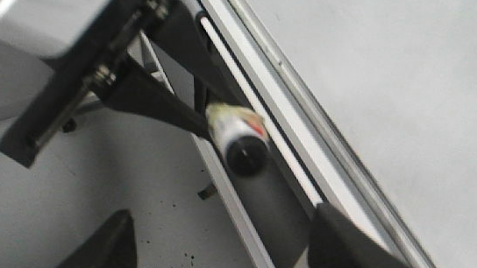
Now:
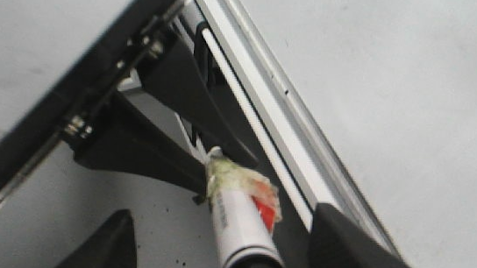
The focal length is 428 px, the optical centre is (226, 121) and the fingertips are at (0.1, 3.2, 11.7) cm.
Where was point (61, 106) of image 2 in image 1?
[94, 50]
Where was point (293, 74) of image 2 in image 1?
[284, 45]
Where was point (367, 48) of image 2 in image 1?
[345, 9]
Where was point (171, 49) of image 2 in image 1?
[174, 12]
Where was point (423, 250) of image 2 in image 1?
[401, 185]
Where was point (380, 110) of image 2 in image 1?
[359, 65]
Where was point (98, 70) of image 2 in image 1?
[118, 23]
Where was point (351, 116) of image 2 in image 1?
[335, 74]
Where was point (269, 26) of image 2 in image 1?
[261, 4]
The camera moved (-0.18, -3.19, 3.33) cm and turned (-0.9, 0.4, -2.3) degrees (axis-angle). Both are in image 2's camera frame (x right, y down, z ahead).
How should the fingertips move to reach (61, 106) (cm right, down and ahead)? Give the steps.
In image 1: (94, 50)
Lens distortion: small
Without the rotation = (94, 50) rotated by (0.9, -0.4, 2.3) degrees = (93, 38)
Parallax in y = 38 − 106 = -68 px
Pixels from centre = 38 − 121 = -83 px
Depth = (focal length × move down − pixels from centre × move ahead) / parallax = (428 × (-3.19) − (-83) × 3.33) / (-68) = (-1365.32 − (-276.39)) / (-68) = -1088.93 / (-68) = 16.0 cm
Right of the camera = (x − centre x) × depth / focal length = (61 − 226) × 16.0 / 428 = -6.2 cm
Down from the camera = (y − centre y) × depth / focal length = (106 − 121) × 16.0 / 428 = -0.6 cm
From the fingertips = (right, down, depth) − fingertips = (-6.2, -0.6, 16.0) − (0.1, 3.2, 11.7) = (-6.3, -3.8, 4.3) cm
Would the fingertips close on that exact spot? no
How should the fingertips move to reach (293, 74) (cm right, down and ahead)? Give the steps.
In image 1: (284, 45)
Lens distortion: small
Without the rotation = (284, 45) rotated by (0.9, -0.4, 2.3) degrees = (284, 40)
Parallax in y = 40 − 74 = -34 px
Pixels from centre = 40 − 121 = -81 px
Depth = (focal length × move down − pixels from centre × move ahead) / parallax = (428 × (-3.19) − (-81) × 3.33) / (-34) = (-1365.32 − (-269.73)) / (-34) = -1095.59 / (-34) = 32.2 cm
Right of the camera = (x − centre x) × depth / focal length = (293 − 226) × 32.2 / 428 = 5.0 cm
Down from the camera = (y − centre y) × depth / focal length = (74 − 121) × 32.2 / 428 = -3.5 cm
From the fingertips = (right, down, depth) − fingertips = (5.0, -3.5, 32.2) − (0.1, 3.2, 11.7) = (4.9, -6.7, 20.5) cm
Would the fingertips close on that exact spot? no
